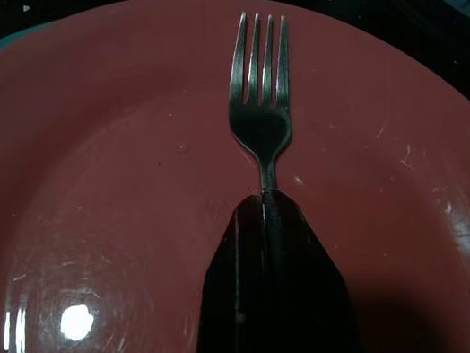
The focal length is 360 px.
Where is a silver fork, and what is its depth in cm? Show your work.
Location: (260, 120)
Opposite edges: (229, 101), (288, 101)
Apparent size = 288 − 229 = 59 px
True size ≈ 2.2 cm
Depth = focal length × true size / apparent size = 360 × 2.2 / 59 = 13.4 cm
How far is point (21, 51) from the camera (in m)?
0.116
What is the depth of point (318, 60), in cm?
14.2
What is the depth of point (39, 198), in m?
0.114
